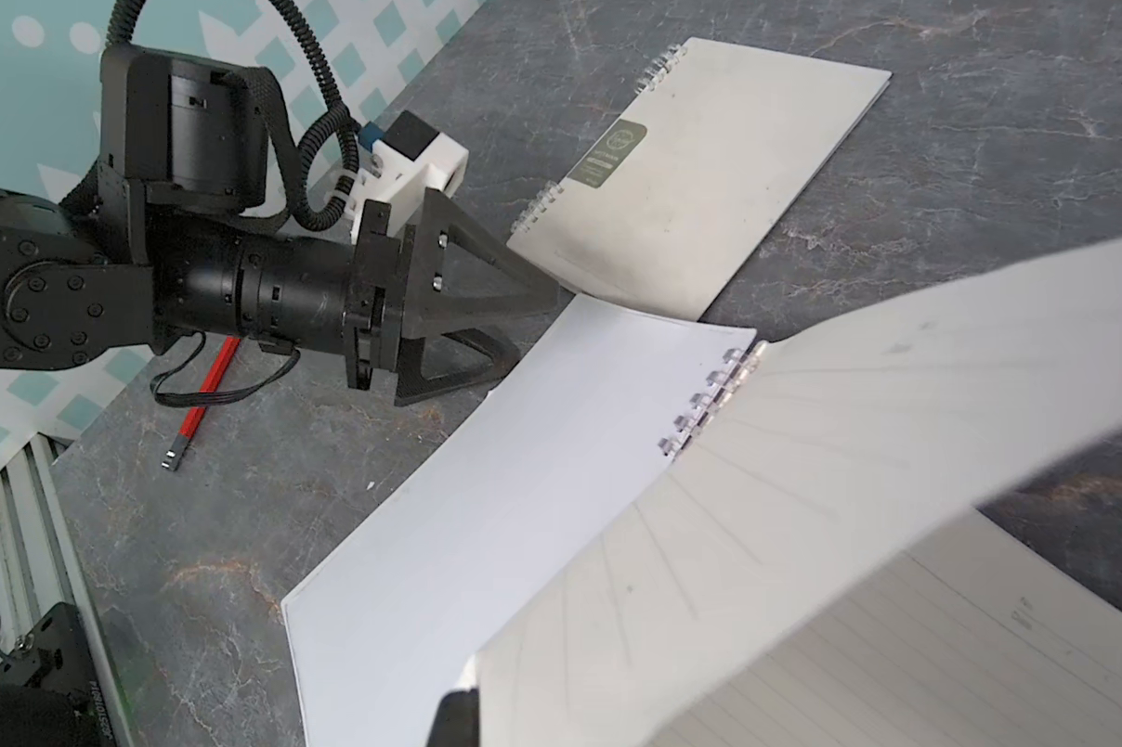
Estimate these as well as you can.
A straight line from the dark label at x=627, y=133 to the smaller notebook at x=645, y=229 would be 10 centimeters long.
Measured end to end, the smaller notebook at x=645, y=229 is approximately 22 centimeters.
